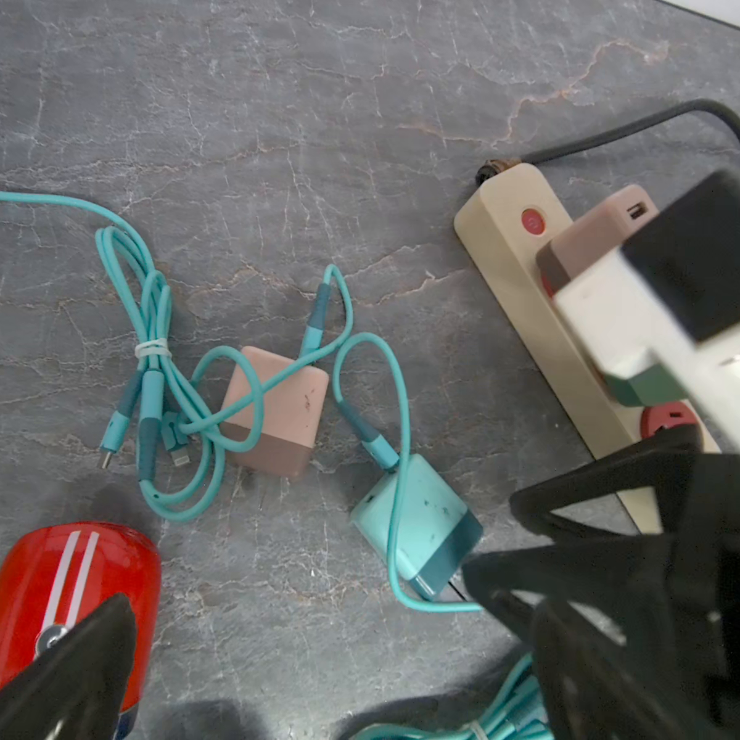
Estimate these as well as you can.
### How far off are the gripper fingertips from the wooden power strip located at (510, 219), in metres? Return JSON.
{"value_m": 0.203}

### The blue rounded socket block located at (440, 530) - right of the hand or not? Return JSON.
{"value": true}

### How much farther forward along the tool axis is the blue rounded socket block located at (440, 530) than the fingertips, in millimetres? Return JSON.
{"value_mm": 69}

